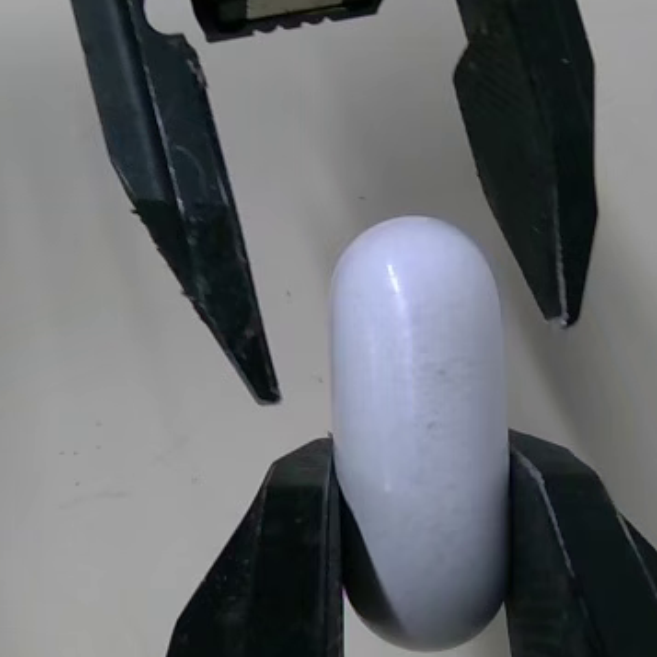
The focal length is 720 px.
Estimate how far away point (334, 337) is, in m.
0.084
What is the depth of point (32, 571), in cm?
20.2
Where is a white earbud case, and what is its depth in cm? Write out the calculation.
Location: (413, 424)
Endpoints: (411, 216), (428, 650)
Apparent size = sqrt((428 - 411)**2 + (650 - 216)**2) = 434 px
Actual size ~ 4.9 cm
Depth = focal length * actual size / apparent size = 720 * 4.9 / 434 = 8.1 cm
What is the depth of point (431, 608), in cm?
7.6
